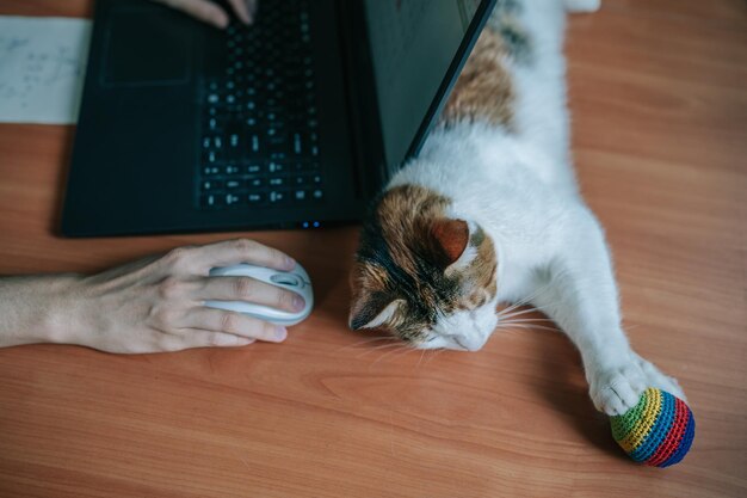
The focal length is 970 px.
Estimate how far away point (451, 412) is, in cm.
71.2
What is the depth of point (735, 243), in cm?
78.6
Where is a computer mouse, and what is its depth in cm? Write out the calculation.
Pixel: (272, 278)
Opposite edges: (210, 275), (313, 297)
Size in pixels = sqrt((313 - 210)^2 + (297 - 275)^2) = 105 px
Real size: about 8.0 cm
Distance from the camera = focal length * real size / size in pixels = 970 * 8.0 / 105 = 73.9 cm
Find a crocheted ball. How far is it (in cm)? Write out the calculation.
Pixel: (655, 429)
Opposite edges: (612, 436), (695, 422)
Size in pixels = sqrt((695 - 612)^2 + (436 - 422)^2) = 84 px
Real size: about 5.8 cm
Distance from the camera = focal length * real size / size in pixels = 970 * 5.8 / 84 = 67.0 cm
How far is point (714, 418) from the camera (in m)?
0.71
